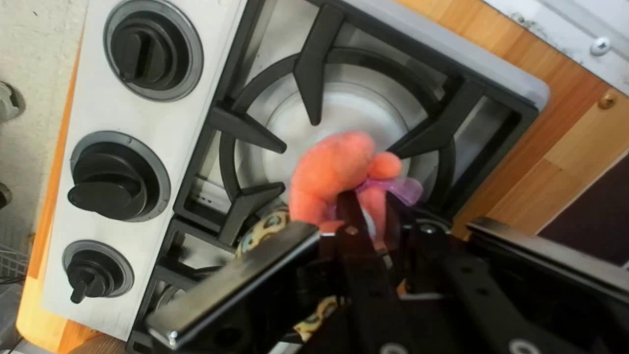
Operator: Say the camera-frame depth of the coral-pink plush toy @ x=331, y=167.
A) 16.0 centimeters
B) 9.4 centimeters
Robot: A)
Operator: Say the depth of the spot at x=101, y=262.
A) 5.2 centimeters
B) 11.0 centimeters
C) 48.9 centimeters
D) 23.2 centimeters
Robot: D)
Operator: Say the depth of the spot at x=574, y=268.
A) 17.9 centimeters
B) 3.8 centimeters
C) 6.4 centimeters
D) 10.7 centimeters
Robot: D)
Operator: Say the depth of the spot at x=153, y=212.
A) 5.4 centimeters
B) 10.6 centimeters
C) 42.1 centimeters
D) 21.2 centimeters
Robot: D)
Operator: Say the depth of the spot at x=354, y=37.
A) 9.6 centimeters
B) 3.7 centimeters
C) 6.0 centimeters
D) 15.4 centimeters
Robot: D)
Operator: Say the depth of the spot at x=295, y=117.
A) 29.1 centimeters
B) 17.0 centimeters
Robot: B)
